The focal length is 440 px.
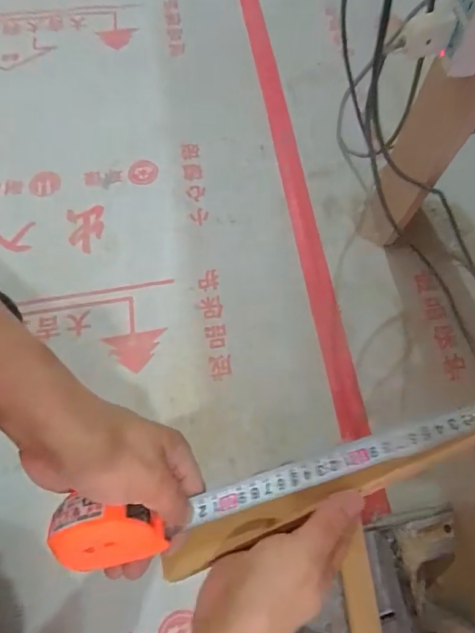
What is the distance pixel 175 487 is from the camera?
310 millimetres

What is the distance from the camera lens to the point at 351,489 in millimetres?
306

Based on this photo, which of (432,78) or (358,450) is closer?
(358,450)

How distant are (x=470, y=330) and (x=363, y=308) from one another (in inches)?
6.71

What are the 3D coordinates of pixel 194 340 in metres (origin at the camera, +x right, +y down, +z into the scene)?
(-0.063, 0.033, 0.676)

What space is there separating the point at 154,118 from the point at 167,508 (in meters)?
0.816

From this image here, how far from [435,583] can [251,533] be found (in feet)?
1.211

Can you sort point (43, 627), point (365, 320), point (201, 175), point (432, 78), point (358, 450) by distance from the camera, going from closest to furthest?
point (358, 450) → point (432, 78) → point (43, 627) → point (365, 320) → point (201, 175)

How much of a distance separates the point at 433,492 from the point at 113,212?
65.7 cm

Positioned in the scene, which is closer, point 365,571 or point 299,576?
point 299,576

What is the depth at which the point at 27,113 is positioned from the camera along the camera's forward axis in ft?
3.071

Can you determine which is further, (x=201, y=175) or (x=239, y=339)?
(x=201, y=175)

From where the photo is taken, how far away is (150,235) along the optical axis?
29.23 inches

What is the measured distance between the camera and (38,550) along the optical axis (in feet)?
1.916

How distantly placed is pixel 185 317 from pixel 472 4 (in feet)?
1.721

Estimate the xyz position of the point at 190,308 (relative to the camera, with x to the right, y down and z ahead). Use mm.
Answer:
(-71, -15, 697)

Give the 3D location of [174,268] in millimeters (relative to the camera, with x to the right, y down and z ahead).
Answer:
(-99, -80, 719)

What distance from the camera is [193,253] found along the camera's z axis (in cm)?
72.7

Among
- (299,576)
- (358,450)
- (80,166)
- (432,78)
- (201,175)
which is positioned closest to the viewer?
(299,576)

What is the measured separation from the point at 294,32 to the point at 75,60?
2.249 feet

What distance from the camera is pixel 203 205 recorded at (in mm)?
762

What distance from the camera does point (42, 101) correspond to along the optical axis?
0.917m

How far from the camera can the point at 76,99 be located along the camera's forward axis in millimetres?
906
